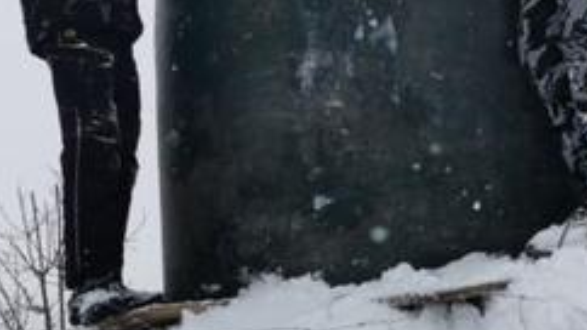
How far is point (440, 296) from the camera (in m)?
3.578
